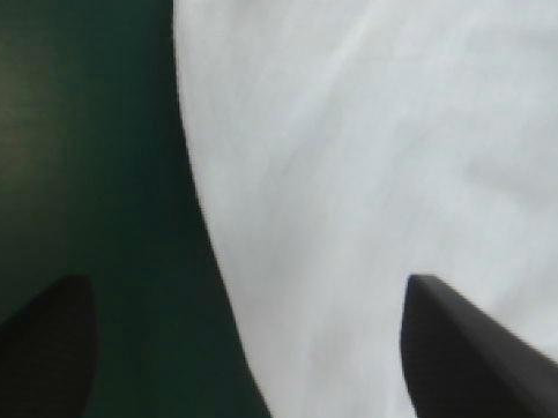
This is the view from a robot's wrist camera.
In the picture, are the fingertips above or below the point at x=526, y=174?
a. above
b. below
b

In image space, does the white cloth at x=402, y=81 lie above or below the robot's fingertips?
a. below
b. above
b

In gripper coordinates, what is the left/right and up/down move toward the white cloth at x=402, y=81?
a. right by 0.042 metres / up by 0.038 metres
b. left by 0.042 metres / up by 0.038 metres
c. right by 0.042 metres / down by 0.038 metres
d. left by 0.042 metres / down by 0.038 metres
a

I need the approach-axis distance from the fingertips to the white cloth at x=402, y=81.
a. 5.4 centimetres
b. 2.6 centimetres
a

